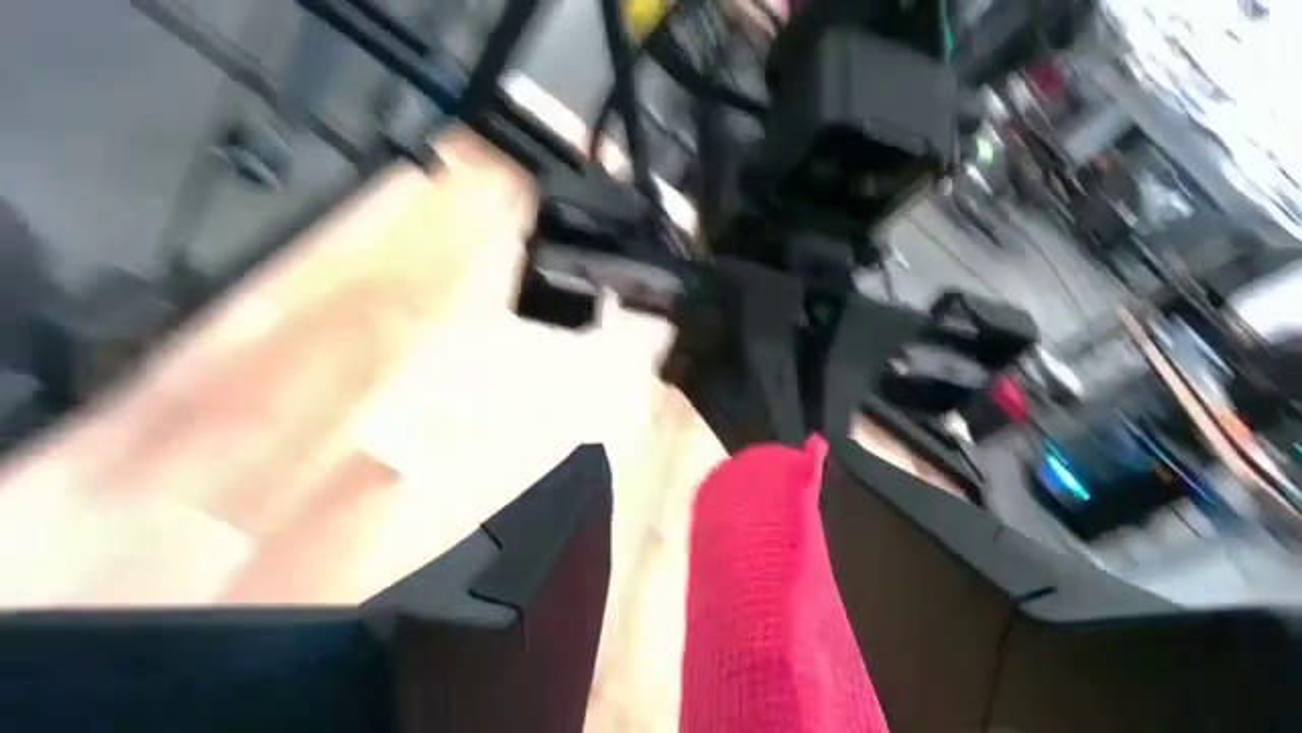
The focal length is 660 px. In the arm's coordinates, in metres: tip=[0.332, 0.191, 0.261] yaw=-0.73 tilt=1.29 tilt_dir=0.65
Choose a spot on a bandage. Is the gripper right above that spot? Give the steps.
Bandage: at (763, 581)
Going straight down, the gripper lands: below the picture
Offset right in the picture ≈ 0.029 m
Offset up in the picture ≈ 0.002 m
Picture right, in the arm's axes = (cos(yaw), sin(yaw)) = (cos(-0.73), sin(-0.73)) = (0.745, -0.667)
Picture up, in the arm's axes = (-sin(yaw), cos(yaw)) = (0.667, 0.745)
Move = offset right × picture right + offset up × picture up = 0.029 × (0.745, -0.667) + 0.002 × (0.667, 0.745) = (0.023, -0.018) m
Goal = tip + move = (0.332, 0.191) + (0.023, -0.018) = (0.355, 0.173) m
Distance to move = √(0.023² + (-0.018)²) = 0.029 m
Lined up (within 0.02 m)? 0.029 ≥ 0.02, so no
